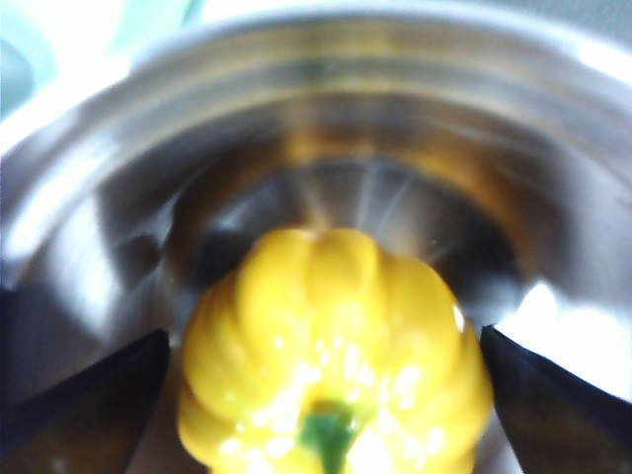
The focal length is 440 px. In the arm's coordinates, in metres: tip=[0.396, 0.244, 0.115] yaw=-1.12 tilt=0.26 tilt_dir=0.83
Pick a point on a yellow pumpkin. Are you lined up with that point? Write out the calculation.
Yellow pumpkin: at (336, 335)
Spot straight below the gripper: (327, 342)
Gap right in the image ≈ 0.004 m
Gap up in the image ≈ 0.013 m
Image right, in the arm's axes = (cos(yaw), sin(yaw)) = (cos(-1.12), sin(-1.12)) = (0.436, -0.900)
Image up, in the arm's axes = (-sin(yaw), cos(yaw)) = (0.900, 0.436)
Move = gap right * image right + gap up * image up = 0.004 * (0.436, -0.900) + 0.013 * (0.900, 0.436) = (0.013, 0.002) m
Goal = tip + move = (0.396, 0.244) + (0.013, 0.002) = (0.409, 0.246) m
Distance to move = sqrt(0.013^2 + 0.002^2) = 0.013 m
Lined up (within 0.02 m)? 0.013 < 0.02, so yes
